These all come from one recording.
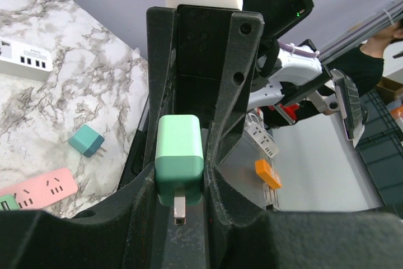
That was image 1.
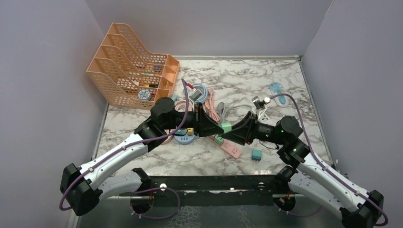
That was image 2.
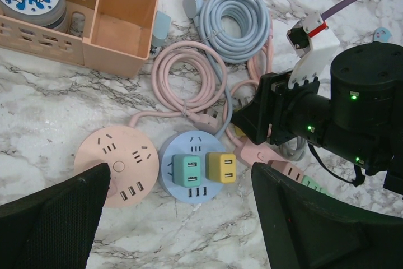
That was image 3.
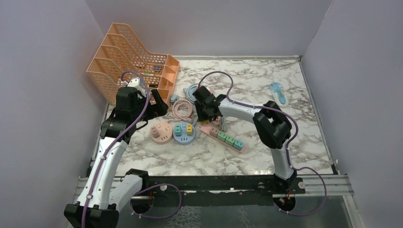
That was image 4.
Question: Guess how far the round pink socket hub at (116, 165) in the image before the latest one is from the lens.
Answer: 31.5 cm

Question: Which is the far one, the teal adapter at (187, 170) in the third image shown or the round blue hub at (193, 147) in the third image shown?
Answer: the round blue hub

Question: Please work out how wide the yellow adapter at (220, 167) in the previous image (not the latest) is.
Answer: 4.4 cm

